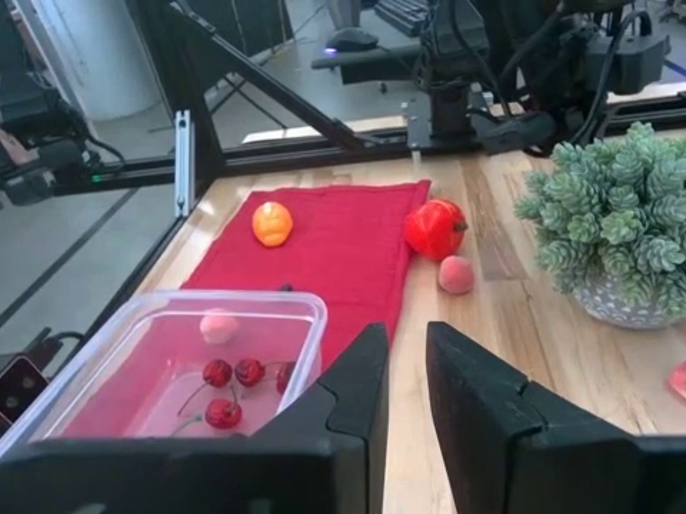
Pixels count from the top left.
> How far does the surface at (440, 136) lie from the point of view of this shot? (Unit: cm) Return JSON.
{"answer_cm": 64.9}
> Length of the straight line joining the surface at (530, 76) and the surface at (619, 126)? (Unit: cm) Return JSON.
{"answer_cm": 30.6}
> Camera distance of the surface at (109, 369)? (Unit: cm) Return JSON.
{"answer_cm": 34.6}
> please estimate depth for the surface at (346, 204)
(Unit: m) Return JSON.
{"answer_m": 0.578}
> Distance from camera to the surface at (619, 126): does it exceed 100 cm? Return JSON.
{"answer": false}
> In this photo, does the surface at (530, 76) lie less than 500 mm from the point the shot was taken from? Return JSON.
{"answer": true}
